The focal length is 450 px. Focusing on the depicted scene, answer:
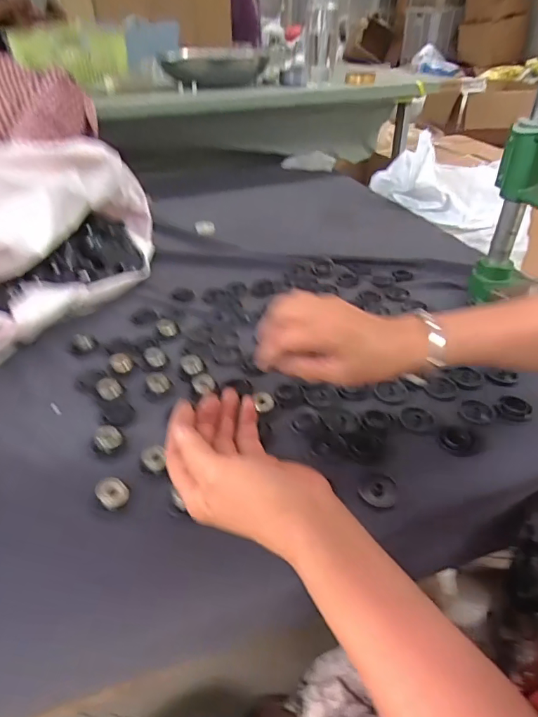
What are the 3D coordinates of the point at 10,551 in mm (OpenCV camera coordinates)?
(-202, 151, 352)

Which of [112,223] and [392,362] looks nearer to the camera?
[392,362]

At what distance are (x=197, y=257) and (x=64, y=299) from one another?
24.0 cm

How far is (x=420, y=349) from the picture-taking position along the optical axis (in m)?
0.37

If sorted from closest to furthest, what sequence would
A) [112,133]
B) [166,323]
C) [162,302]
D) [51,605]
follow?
1. [51,605]
2. [166,323]
3. [162,302]
4. [112,133]

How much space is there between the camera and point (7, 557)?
351 millimetres

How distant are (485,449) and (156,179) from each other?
101.6 centimetres

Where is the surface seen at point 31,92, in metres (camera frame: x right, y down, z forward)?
(-0.408, -0.456, 0.772)

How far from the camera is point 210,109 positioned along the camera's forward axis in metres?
0.95

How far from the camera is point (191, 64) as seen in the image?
94.8cm

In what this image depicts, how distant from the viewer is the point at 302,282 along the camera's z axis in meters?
0.66

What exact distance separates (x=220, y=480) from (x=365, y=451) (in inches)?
7.04

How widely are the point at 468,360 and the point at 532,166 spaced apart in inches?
12.21

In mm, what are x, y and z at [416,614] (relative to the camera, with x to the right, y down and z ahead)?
(85, 149, 261)

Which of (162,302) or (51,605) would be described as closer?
(51,605)

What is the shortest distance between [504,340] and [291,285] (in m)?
0.34

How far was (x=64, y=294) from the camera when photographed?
21.44 inches

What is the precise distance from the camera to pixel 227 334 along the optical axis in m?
0.56

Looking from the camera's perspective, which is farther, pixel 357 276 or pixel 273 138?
pixel 273 138

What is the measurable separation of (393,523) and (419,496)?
0.110ft

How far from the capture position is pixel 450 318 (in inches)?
15.21

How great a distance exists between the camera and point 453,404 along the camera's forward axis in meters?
0.46

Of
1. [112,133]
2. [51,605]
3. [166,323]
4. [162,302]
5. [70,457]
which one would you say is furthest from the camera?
[112,133]
